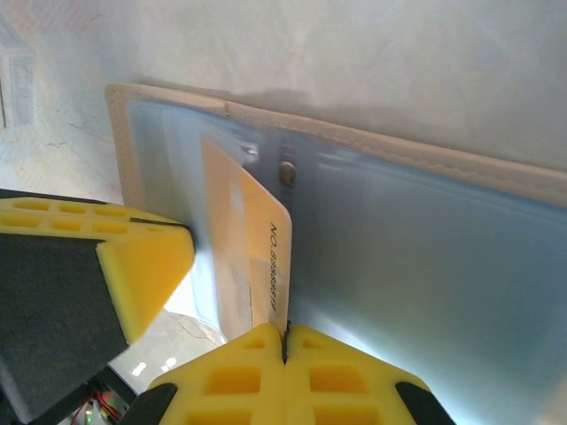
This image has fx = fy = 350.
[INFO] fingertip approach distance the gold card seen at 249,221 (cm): 1.9
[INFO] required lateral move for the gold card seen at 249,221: left
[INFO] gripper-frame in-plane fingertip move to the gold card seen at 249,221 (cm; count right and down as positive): [-1.0, -2.7]
